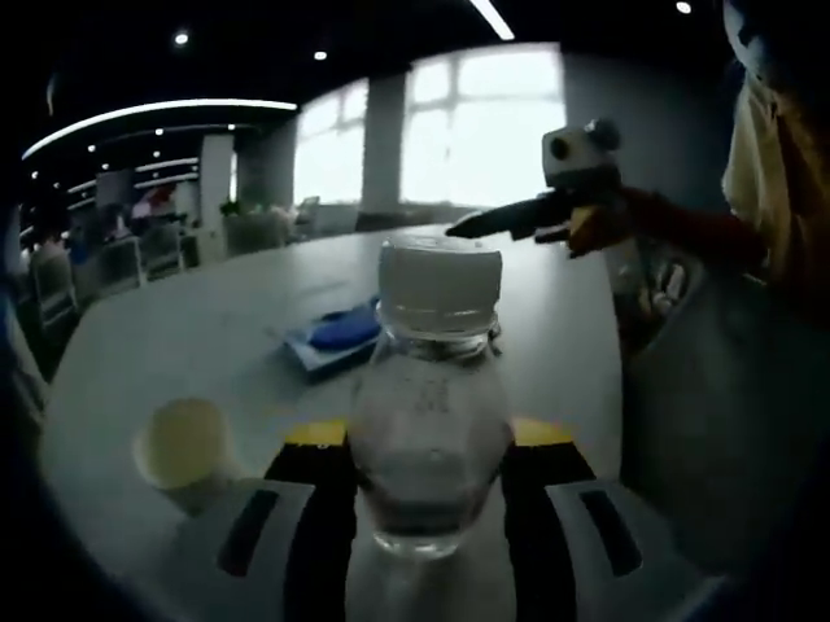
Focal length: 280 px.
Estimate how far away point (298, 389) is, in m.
0.259
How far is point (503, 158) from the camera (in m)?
2.171
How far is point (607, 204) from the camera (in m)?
0.211
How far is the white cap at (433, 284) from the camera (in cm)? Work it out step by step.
Physical span ≈ 3.3 cm
Endpoints: (378, 283), (499, 287)
Apparent span = √((499 - 378)² + (287 - 283)²) = 121 px
Depth = focal length · physical span / apparent span = 280 · 3.3 / 121 = 7.6 cm
